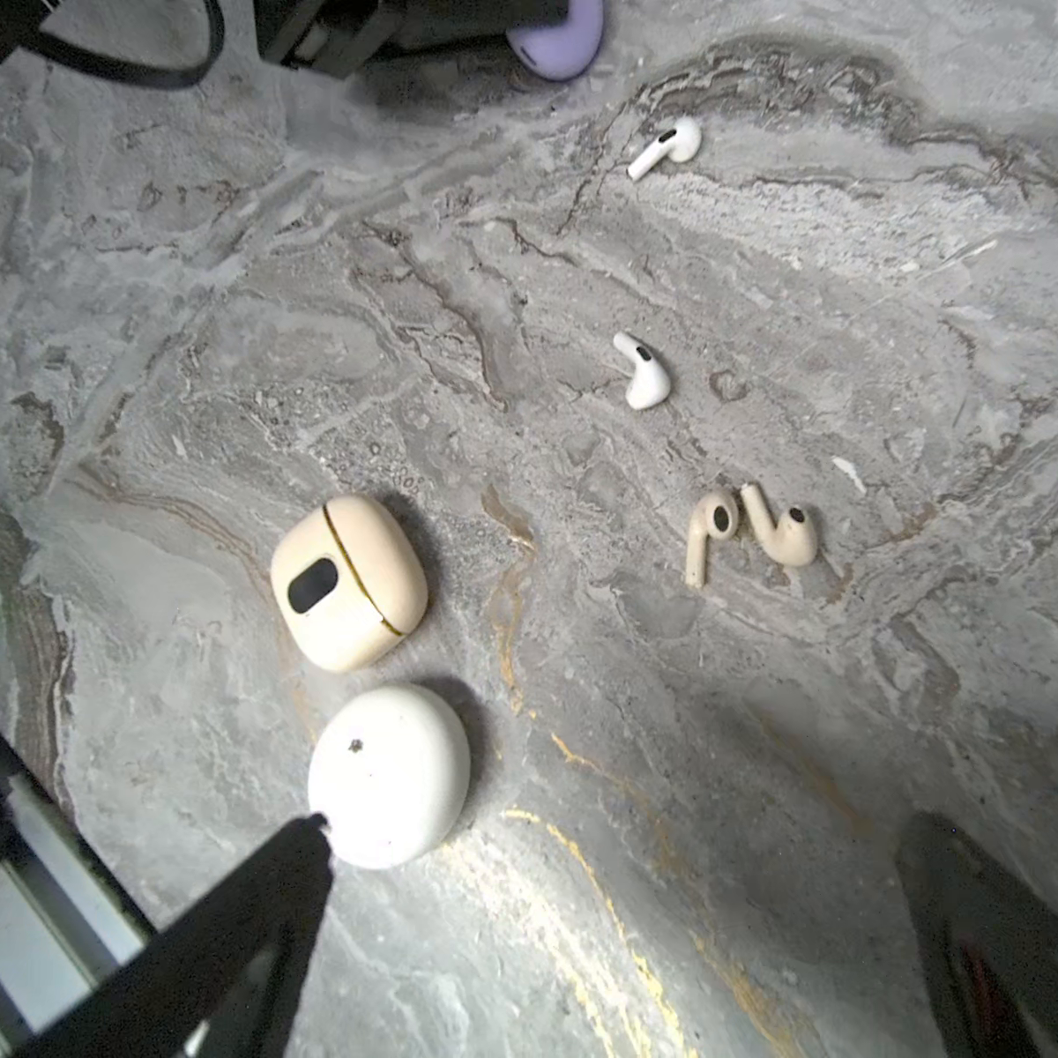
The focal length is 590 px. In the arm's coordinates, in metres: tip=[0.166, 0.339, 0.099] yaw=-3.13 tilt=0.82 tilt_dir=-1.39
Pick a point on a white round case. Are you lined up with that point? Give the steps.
White round case: at (390, 774)
Where the gripper would land if lowered straight down: (663, 796)
Gap right in the picture ≈ -0.078 m
Gap up in the picture ≈ 0.007 m
Picture right, in the arm's axes = (cos(yaw), sin(yaw)) = (cos(-3.13), sin(-3.13)) = (-1.000, -0.012)
Picture up, in the arm's axes = (-sin(yaw), cos(yaw)) = (0.012, -1.000)
Move = gap right * picture right + gap up * picture up = -0.078 * (-1.000, -0.012) + 0.007 * (0.012, -1.000) = (0.078, -0.006) m
Target = tip + move = (0.166, 0.339) + (0.078, -0.006) = (0.244, 0.333) m
Distance to move = sqrt(0.078^2 + (-0.006)^2) = 0.078 m
Lined up (within 0.02 m)? 0.078 >= 0.02, so no
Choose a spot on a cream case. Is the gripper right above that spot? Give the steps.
Cream case: at (348, 583)
Where the gripper would land if lowered straight down: (663, 796)
Gap right in the picture ≈ -0.096 m
Gap up in the picture ≈ 0.060 m
Picture right, in the arm's axes = (cos(yaw), sin(yaw)) = (cos(-3.13), sin(-3.13)) = (-1.000, -0.012)
Picture up, in the arm's axes = (-sin(yaw), cos(yaw)) = (0.012, -1.000)
Move = gap right * picture right + gap up * picture up = -0.096 * (-1.000, -0.012) + 0.060 * (0.012, -1.000) = (0.097, -0.059) m
Target = tip + move = (0.166, 0.339) + (0.097, -0.059) = (0.263, 0.280) m
Distance to move = sqrt(0.097^2 + (-0.059)^2) = 0.114 m
Lined up (within 0.02 m)? 0.114 >= 0.02, so no
